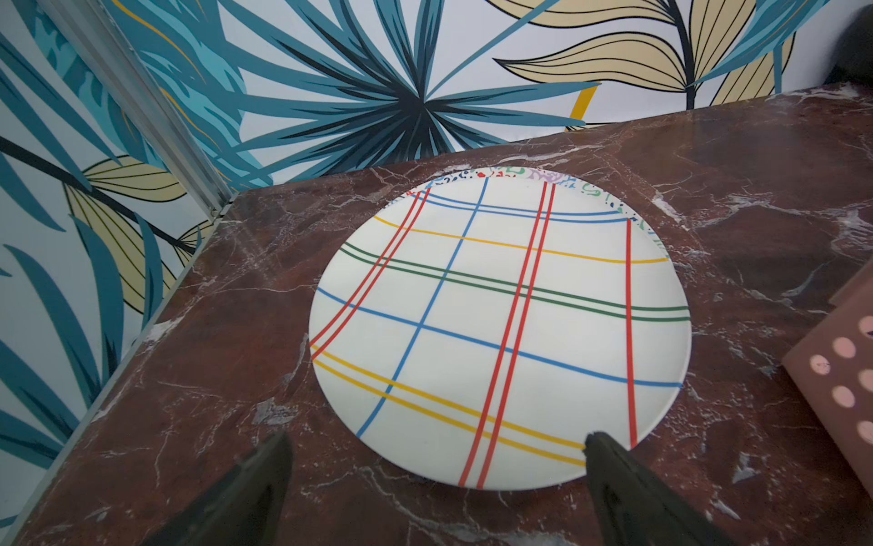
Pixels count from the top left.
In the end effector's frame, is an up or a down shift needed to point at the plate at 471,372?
Down.
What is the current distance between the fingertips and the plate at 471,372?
About 9.2 cm.
